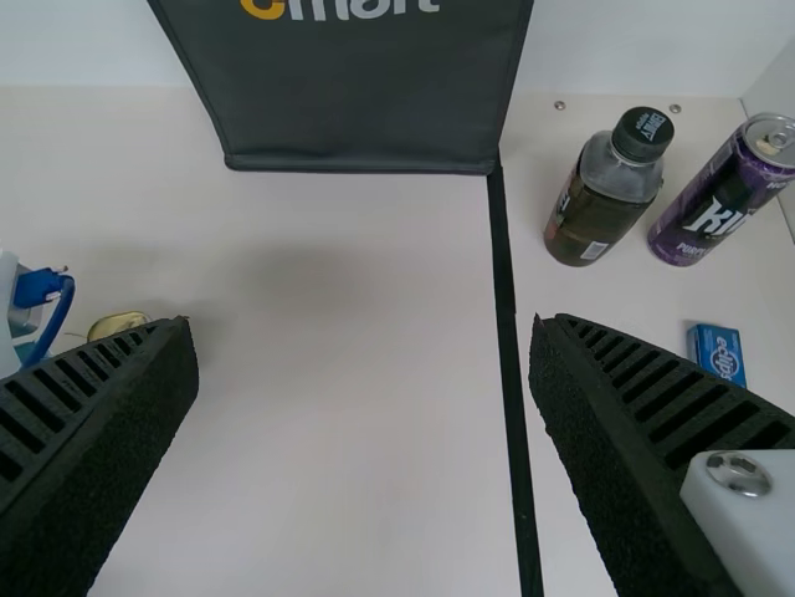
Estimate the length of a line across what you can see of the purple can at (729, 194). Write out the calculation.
Physical size ≈ 5.7 cm
Endpoints: (704, 164), (749, 216)
Apparent size = √((749 − 704)² + (216 − 164)²) = 69 px
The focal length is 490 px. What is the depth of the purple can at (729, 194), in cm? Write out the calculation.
Depth = focal length × physical size ÷ apparent size = 490 × 5.7 ÷ 69 = 40.5 cm
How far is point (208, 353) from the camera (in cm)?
45.4
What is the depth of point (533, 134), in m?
0.567
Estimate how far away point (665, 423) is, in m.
0.076
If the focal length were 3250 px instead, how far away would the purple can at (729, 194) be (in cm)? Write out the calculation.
Depth = focal length × physical size ÷ apparent size = 3250 × 5.7 ÷ 69 = 268.5 cm
